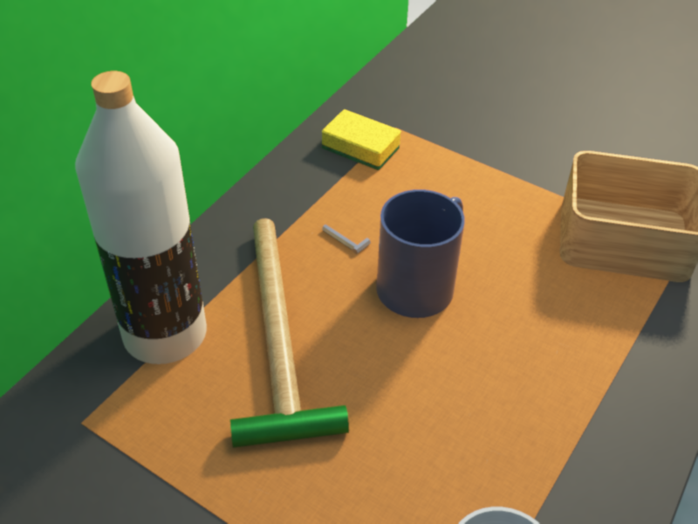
<question>Quick one: depth of the mug at pixel (x=416, y=266)?
A. 867 mm B. 1781 mm</question>
<answer>A.</answer>
<question>How far is the hex key at pixel (x=345, y=240) away from the mug at pixel (x=416, y=266)?
A. 46 mm B. 83 mm C. 26 mm D. 150 mm</question>
<answer>D.</answer>
<question>Compare the depth of the bin at pixel (x=634, y=203) and the hammer at pixel (x=281, y=364); which is closer to the camera?
A. the hammer B. the bin</question>
<answer>A.</answer>
<question>Which object lies further away from the lens, the point at (x=98, y=201) or the hex key at pixel (x=345, y=240)?
A. the hex key at pixel (x=345, y=240) B. the point at (x=98, y=201)</question>
<answer>A.</answer>
<question>I need to know which of the point at (x=164, y=167) and the point at (x=39, y=310) is farther from the camera.
A. the point at (x=39, y=310) B. the point at (x=164, y=167)</question>
<answer>A.</answer>
<question>What's the spatial distance between the bin at pixel (x=634, y=203) and the hammer at pixel (x=281, y=364)?
A. 2058 mm B. 4194 mm C. 496 mm D. 1010 mm</question>
<answer>C.</answer>
<question>From this vantage point, how far off is the point at (x=152, y=70)?
A. 1156 mm B. 1719 mm C. 2557 mm</question>
<answer>A.</answer>
